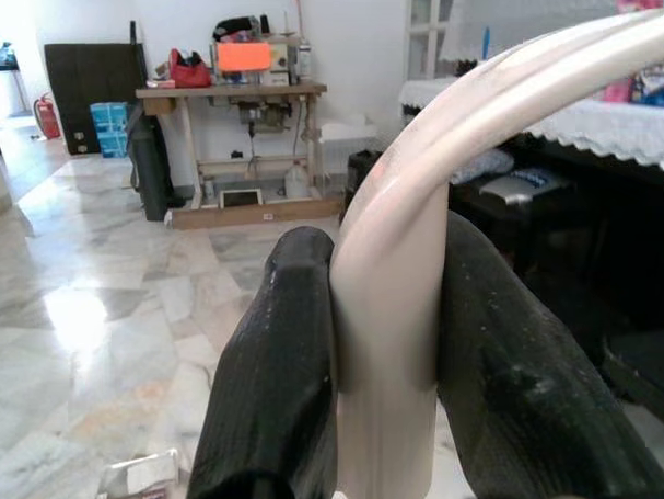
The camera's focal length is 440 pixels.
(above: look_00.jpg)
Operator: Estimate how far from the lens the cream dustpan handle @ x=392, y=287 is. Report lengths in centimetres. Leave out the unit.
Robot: 6.8
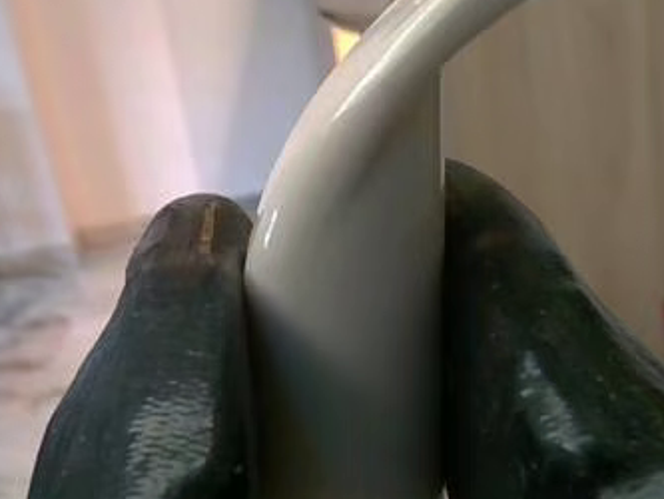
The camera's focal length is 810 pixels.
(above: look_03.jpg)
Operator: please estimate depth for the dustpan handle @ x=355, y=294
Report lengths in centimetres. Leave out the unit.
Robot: 7.3
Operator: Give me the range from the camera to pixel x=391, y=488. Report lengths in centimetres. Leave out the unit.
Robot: 8.0
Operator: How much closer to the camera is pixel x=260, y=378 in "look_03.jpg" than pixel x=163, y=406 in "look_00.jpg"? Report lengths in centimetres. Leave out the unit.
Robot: 109.4
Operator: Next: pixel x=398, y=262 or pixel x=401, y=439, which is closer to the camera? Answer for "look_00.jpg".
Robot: pixel x=398, y=262
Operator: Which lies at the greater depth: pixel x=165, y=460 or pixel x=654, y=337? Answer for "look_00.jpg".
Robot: pixel x=165, y=460
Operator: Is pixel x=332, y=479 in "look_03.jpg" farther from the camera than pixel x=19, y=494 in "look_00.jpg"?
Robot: Nope.
